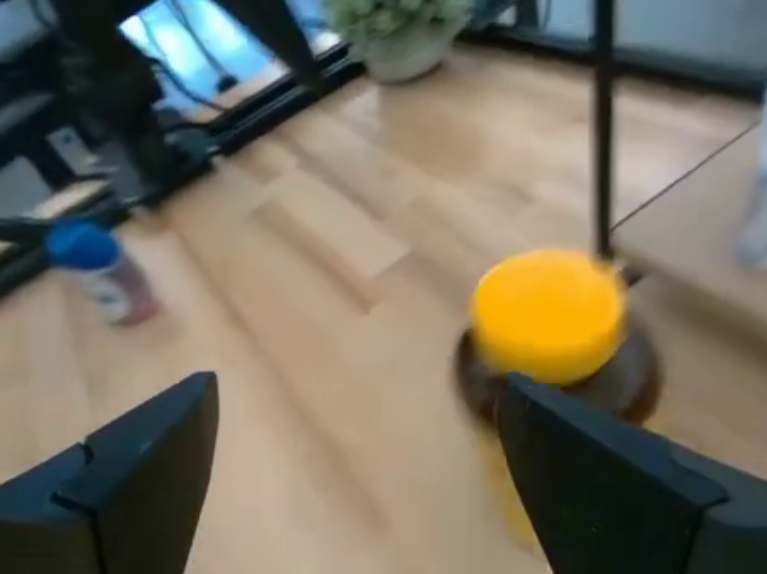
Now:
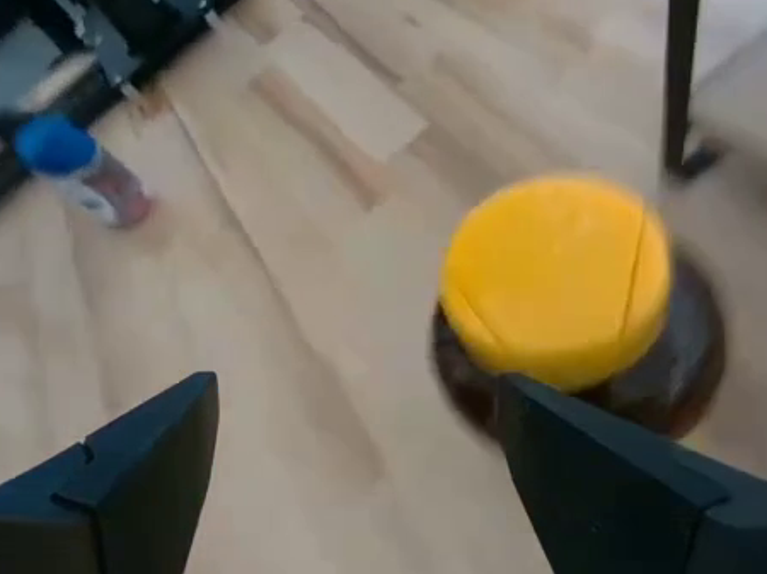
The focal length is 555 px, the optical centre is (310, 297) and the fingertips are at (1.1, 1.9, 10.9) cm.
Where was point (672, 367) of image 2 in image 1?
[622, 389]
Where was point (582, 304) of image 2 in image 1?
[572, 319]
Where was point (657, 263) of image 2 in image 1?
[614, 302]
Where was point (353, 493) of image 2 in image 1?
[358, 545]
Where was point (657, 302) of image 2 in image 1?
[613, 324]
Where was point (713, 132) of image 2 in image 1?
[631, 259]
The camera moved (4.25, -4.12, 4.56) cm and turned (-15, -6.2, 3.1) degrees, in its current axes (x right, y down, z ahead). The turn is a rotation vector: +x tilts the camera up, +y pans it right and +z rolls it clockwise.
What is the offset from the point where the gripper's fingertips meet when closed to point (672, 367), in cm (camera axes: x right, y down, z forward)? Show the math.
In image 1: (622, 389)
Lens distortion: small
Corrected for the turn = (622, 389) rotated by (15, 6.2, -3.1) degrees = (706, 224)
Shift in y = 224 - 367 = -143 px
Pixels from centre = 224 - 297 = -73 px
Depth = (focal length * move down - pixels from centre * move ahead) / shift = (555 * (-4.12) - (-73) * 4.56) / (-143) = (-2286.6 - (-332.88)) / (-143) = -1953.72 / (-143) = 13.7 cm
Right of the camera = (x - centre x) * depth / focal length = (672 - 310) * 13.7 / 555 = 8.9 cm
Down from the camera = (y - centre y) * depth / focal length = (367 - 297) * 13.7 / 555 = 1.7 cm
From the fingertips = (right, down, depth) - fingertips = (8.9, 1.7, 13.7) - (1.1, 1.9, 10.9) = (7.8, -0.2, 2.8) cm
Between the fingers? no
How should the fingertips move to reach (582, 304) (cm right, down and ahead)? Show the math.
In image 1: (572, 319)
Lens distortion: small
Corrected for the turn = (572, 319) rotated by (15, 6.2, -3.1) degrees = (656, 151)
Shift in y = 151 - 304 = -153 px
Pixels from centre = 151 - 297 = -146 px
Depth = (focal length * move down - pixels from centre * move ahead) / shift = (555 * (-4.12) - (-146) * 4.56) / (-153) = (-2286.6 - (-665.76)) / (-153) = -1620.84 / (-153) = 10.6 cm
Right of the camera = (x - centre x) * depth / focal length = (582 - 310) * 10.6 / 555 = 5.2 cm
Down from the camera = (y - centre y) * depth / focal length = (304 - 297) * 10.6 / 555 = 0.1 cm
From the fingertips = (right, down, depth) - fingertips = (5.2, 0.1, 10.6) - (1.1, 1.9, 10.9) = (4.1, -1.8, -0.3) cm
Between the fingers? maybe
